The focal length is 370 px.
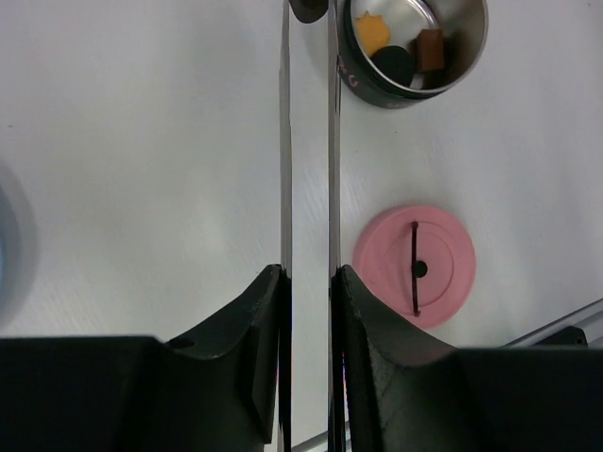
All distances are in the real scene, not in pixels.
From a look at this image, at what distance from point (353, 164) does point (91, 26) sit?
0.809 ft

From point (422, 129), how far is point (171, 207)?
0.247m

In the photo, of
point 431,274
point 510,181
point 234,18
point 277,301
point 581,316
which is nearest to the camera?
point 277,301

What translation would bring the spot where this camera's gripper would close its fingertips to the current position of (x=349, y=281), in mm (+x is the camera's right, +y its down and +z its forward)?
(13, -1, -26)

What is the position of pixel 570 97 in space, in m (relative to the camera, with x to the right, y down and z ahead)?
(0.284, -0.139, 0.391)

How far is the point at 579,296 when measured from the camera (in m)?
0.414

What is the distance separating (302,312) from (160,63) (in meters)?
0.252

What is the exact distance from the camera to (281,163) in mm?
333

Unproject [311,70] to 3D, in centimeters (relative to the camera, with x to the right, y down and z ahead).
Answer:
(0.4, -14.0, 32.8)

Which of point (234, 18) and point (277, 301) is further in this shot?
point (234, 18)

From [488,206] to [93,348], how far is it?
1.331 feet

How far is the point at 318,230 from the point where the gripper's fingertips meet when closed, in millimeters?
196

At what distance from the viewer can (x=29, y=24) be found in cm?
28.5

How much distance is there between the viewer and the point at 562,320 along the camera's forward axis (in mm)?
411

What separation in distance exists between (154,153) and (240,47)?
118 millimetres

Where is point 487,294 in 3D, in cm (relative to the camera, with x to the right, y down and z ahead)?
(19.2, 7.2, 38.8)

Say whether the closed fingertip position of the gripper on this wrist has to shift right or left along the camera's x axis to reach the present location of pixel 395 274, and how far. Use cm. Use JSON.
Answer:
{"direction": "right", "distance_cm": 8.3}

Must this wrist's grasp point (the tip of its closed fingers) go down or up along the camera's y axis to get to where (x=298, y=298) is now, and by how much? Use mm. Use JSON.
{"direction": "down", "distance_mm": 48}

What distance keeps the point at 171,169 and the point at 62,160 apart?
0.280ft

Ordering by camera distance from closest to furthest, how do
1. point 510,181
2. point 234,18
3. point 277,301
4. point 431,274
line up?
point 277,301
point 234,18
point 431,274
point 510,181

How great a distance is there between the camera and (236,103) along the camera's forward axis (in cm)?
32.1

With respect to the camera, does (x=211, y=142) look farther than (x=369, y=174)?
No

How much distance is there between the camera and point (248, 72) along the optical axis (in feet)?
1.053

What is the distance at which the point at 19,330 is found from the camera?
300 millimetres

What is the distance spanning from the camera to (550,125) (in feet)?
1.274

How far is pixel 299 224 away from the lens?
34.1 centimetres
